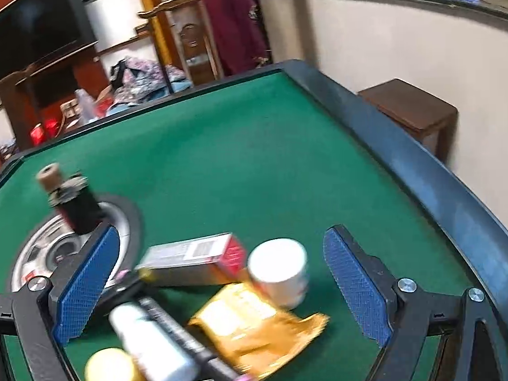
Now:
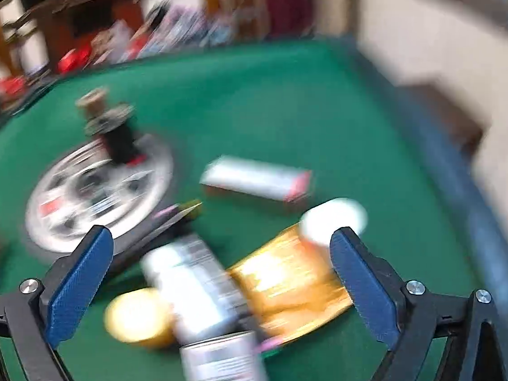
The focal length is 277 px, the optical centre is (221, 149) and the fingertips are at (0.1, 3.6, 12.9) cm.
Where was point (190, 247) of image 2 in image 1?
[151, 301]
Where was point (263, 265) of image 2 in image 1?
[220, 313]
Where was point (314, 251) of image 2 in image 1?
[266, 293]
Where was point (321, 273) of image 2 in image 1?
[279, 314]
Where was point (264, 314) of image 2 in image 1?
[230, 357]
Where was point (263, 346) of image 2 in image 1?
out of view
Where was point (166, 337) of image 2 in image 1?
out of view
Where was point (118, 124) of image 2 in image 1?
[74, 195]
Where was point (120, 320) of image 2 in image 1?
[96, 375]
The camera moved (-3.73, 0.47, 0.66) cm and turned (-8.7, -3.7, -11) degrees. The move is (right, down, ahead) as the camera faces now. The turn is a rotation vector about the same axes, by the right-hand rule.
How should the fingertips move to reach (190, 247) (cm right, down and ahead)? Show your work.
In image 1: (151, 301)
Lens distortion: too large to triangulate
Estimated depth ≈ 20.4 cm
Right of the camera ≈ -2.3 cm
Down from the camera ≈ 7.5 cm
Offset = (right, down, depth) − fingertips = (-2.3, 7.5, 20.4) − (0.1, 3.6, 12.9) = (-2.4, 3.9, 7.5) cm
Between the fingers? no
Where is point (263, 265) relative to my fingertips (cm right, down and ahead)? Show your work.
In image 1: (220, 313)
Lens distortion: too large to triangulate
Estimated depth ≈ 18.2 cm
Right of the camera ≈ 3.0 cm
Down from the camera ≈ 8.2 cm
Offset = (right, down, depth) − fingertips = (3.0, 8.2, 18.2) − (0.1, 3.6, 12.9) = (2.9, 4.6, 5.3) cm
Between the fingers? no
